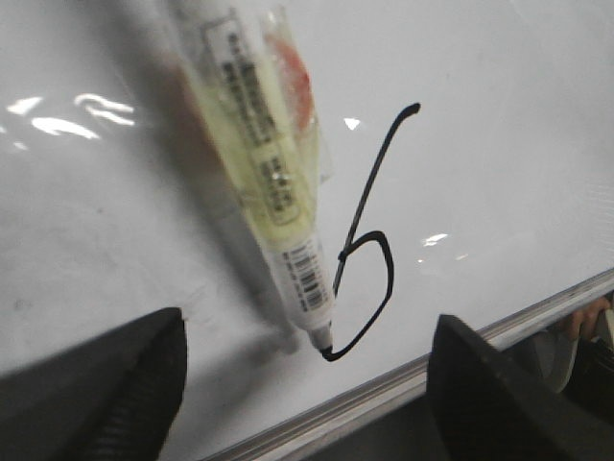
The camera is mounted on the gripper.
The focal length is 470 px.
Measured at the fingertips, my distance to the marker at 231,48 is 7.4 cm.
